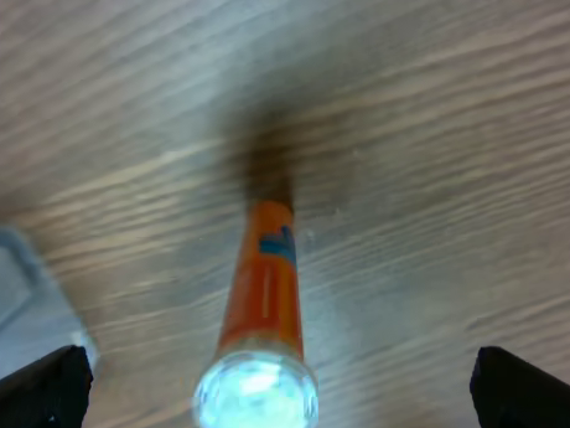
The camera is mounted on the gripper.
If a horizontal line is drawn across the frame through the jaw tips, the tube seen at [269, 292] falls above it.
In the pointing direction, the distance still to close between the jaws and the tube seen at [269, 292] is 0.05 meters.
